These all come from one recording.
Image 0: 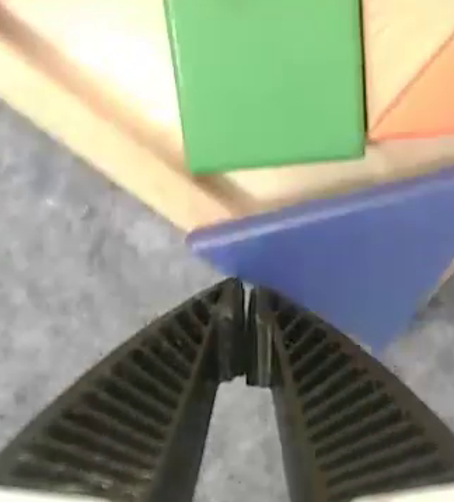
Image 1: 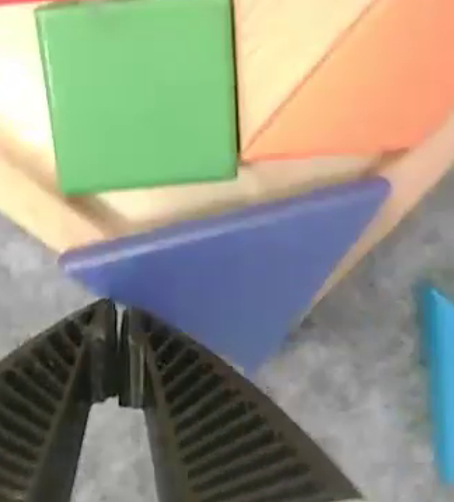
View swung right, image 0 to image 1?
yes

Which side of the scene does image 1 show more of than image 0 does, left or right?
right

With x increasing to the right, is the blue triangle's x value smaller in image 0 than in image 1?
no

